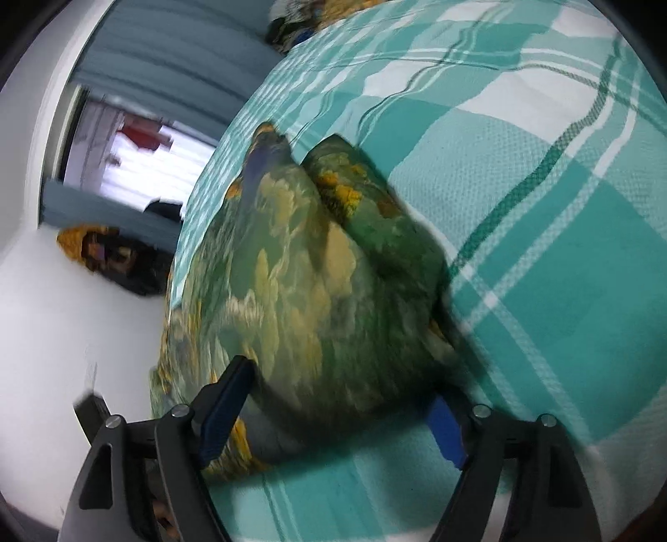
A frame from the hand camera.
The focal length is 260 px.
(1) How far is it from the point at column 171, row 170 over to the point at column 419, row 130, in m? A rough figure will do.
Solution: They're about 3.83 metres apart.
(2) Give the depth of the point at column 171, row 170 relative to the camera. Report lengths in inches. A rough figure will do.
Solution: It's roughly 111 inches from the lens.
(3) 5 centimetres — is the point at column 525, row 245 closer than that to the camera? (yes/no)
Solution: No
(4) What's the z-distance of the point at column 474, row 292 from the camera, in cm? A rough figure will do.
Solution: 10 centimetres, roughly.
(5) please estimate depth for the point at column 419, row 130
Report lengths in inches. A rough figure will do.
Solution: That's 6 inches.
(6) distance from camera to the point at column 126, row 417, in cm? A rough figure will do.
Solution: 127 centimetres.
